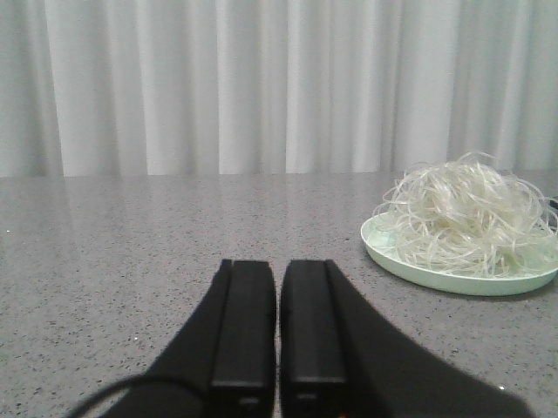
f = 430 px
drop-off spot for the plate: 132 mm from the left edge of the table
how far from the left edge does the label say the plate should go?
it should go 132 mm from the left edge.
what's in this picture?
a black gripper points across a grey speckled surface towards a pale green plate piled with thin whitish strands, with a pale curtain-like backdrop behind.
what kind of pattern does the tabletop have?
it has a fine speckled pattern.
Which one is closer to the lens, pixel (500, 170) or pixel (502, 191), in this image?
pixel (502, 191)
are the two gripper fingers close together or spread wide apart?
they're close together, with just a narrow gap between them.
